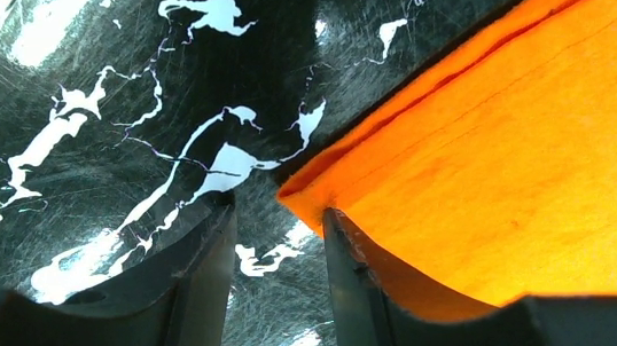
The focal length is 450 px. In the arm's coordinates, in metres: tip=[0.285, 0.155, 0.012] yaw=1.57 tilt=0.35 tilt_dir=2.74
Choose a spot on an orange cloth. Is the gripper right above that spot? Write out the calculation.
Orange cloth: at (499, 174)
Spot straight below the gripper: (275, 211)
Gap right in the picture: about 0.077 m
Gap up in the picture: about 0.011 m
Picture right, in the arm's axes = (cos(yaw), sin(yaw)) = (cos(1.57), sin(1.57)) = (0.001, 1.000)
Picture up, in the arm's axes = (-sin(yaw), cos(yaw)) = (-1.000, 0.001)
Move = gap right * picture right + gap up * picture up = 0.077 * (0.001, 1.000) + 0.011 * (-1.000, 0.001) = (-0.011, 0.077) m
New position = tip + move = (0.285, 0.155) + (-0.011, 0.077) = (0.274, 0.232) m
Distance to move = sqrt((-0.011)^2 + 0.077^2) = 0.078 m
Lined up (within 0.02 m)? 0.078 >= 0.02, so no
